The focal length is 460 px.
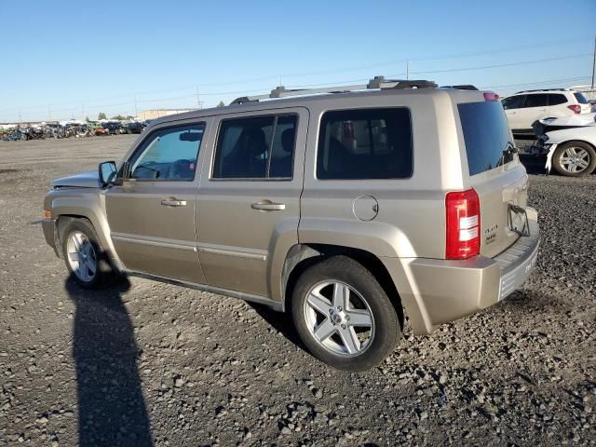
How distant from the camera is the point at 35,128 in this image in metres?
52.0

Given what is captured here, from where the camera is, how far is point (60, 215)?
514 cm

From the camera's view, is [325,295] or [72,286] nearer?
[325,295]

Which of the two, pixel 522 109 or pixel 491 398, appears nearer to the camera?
pixel 491 398

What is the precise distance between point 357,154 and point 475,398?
1.73m

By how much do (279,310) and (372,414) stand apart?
44.1 inches

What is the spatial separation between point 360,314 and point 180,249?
173cm

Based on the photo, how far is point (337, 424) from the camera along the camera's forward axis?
2752 mm

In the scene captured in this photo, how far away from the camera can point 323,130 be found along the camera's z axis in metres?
3.24

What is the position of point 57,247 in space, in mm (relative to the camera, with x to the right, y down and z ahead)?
(-2742, 270, 5281)

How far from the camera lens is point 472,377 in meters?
3.15

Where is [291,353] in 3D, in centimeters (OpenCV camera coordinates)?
(-5, 100, 359)

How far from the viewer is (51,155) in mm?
25844

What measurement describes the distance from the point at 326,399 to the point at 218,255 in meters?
1.44

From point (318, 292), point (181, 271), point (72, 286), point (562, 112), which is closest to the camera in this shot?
point (318, 292)

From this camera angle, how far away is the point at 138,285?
204 inches

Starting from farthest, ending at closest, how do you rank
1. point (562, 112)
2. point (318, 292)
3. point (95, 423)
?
point (562, 112) → point (318, 292) → point (95, 423)

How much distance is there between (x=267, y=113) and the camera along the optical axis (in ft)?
11.6

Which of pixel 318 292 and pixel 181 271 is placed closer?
pixel 318 292

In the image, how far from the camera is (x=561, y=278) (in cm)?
466

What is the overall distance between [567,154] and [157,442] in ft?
35.1

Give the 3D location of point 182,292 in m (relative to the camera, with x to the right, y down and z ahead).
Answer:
(-1.23, 0.73, 4.91)

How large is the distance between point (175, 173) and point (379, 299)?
2.18 m
